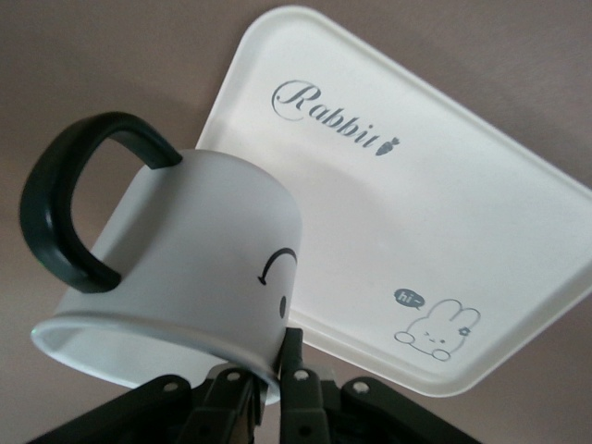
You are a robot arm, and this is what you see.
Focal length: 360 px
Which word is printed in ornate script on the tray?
The word "Rabbit" is printed on the tray in ornate script.
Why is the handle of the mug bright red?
The handle of the mug is not bright red; it is very dark, appearing black or dark green.
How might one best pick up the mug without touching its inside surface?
One should grasp it by its curved handle and keep the fingers away from the interior.
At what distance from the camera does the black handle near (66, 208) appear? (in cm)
10 centimetres.
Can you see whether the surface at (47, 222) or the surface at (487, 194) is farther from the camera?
The surface at (487, 194).
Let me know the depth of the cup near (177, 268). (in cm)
12 centimetres.
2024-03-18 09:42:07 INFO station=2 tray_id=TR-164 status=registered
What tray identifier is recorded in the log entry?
TR-164
